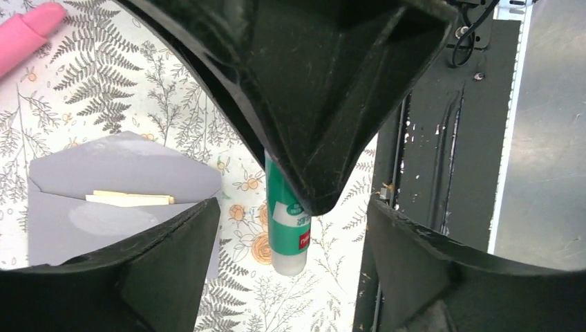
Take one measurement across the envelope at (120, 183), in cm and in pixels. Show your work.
True size ≈ 20.0 cm
Endpoints: (28, 219), (188, 157)
Size in the image = √((188 − 28)² + (219 − 157)²) = 172 px
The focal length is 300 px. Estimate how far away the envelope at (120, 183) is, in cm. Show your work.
Depth = focal length × true size / size in the image = 300 × 20.0 / 172 = 34.9 cm
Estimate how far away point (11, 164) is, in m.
0.338
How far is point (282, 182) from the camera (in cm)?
11.0
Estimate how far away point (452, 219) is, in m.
0.356
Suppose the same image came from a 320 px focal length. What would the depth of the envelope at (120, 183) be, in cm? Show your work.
Depth = focal length × true size / size in the image = 320 × 20.0 / 172 = 37.2 cm
